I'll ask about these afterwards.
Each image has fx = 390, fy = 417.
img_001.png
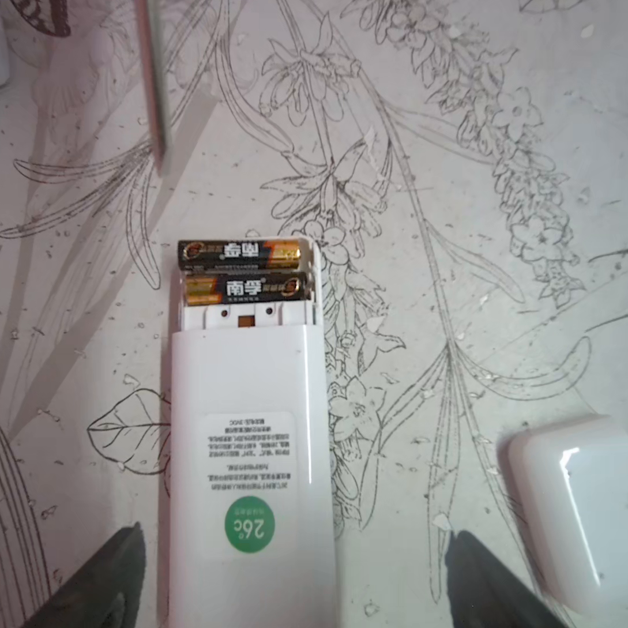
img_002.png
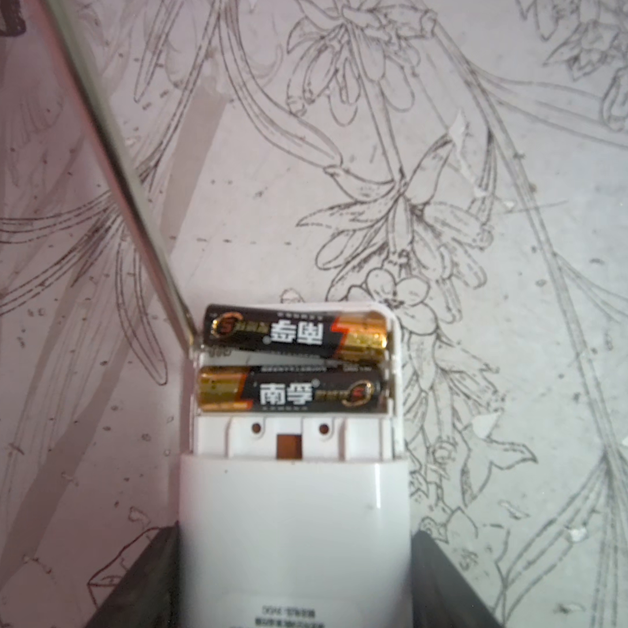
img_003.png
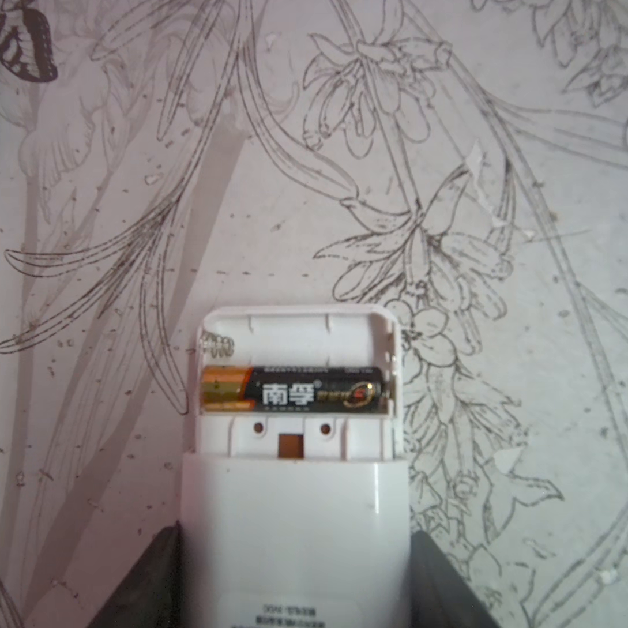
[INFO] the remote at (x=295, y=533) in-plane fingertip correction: 1 mm right and 13 mm up.
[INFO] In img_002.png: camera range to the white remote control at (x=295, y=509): 84 mm.
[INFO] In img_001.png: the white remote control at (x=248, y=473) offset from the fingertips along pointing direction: 31 mm.
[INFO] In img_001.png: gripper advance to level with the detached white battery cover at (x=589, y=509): 24 mm.
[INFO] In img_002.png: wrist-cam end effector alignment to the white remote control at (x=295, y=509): 1 mm right and 18 mm up.
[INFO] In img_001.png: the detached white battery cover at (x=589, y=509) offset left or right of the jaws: 96 mm right.
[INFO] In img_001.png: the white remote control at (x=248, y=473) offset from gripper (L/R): 13 mm left.
